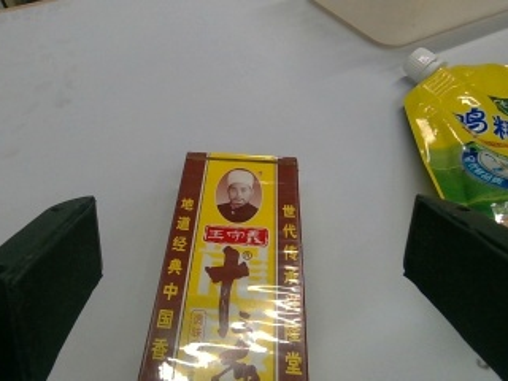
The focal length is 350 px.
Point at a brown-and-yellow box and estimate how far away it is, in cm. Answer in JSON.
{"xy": [227, 329], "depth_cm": 12.7}
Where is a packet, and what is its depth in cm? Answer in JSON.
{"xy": [477, 107], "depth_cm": 21.8}
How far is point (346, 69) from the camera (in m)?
0.27
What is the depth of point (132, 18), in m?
0.33
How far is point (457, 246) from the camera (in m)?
0.08
